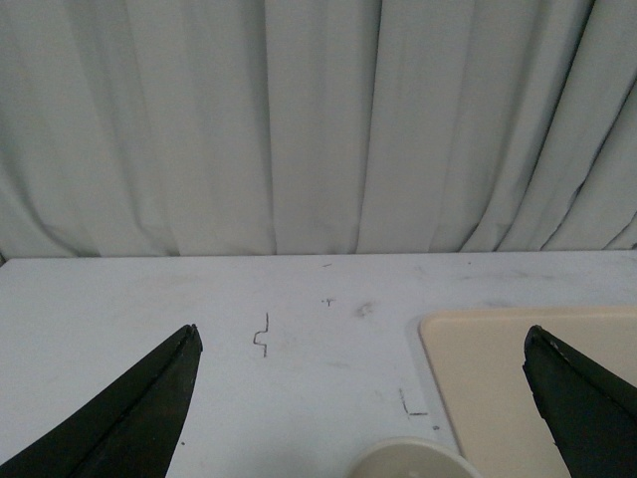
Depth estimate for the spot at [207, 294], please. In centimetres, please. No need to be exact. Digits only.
52
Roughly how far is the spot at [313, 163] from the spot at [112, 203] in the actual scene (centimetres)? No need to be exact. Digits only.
26
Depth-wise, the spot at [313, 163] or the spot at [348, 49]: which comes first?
spot at [348, 49]
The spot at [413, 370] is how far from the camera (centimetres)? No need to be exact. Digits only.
42
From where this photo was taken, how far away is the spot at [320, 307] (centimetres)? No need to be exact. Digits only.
50
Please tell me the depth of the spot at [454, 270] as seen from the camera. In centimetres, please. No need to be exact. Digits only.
58
